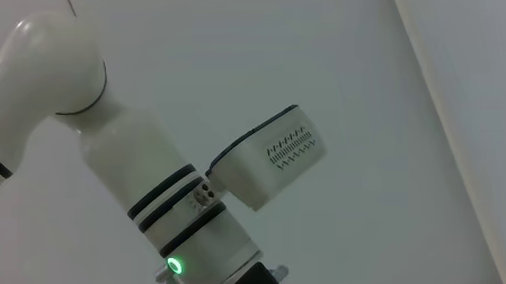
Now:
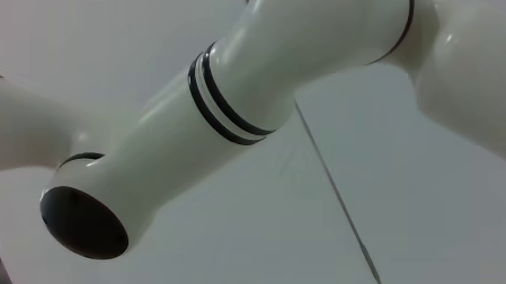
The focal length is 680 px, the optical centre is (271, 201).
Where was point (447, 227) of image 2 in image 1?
[262, 245]
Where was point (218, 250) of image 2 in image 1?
[25, 264]
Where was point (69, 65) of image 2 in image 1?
out of view
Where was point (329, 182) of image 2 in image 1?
hidden
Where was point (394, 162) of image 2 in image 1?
hidden
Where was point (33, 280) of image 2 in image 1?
out of view
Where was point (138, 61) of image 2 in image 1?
out of view
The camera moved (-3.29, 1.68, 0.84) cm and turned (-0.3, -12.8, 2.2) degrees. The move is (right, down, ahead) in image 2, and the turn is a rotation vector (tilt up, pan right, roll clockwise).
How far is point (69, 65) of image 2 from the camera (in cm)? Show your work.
Match in image 1: out of view, so can't triangulate
Depth by eye ≈ 82.7 cm
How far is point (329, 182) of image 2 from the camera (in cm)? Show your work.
Match in image 1: hidden, so can't triangulate
Depth by eye ≈ 83.5 cm
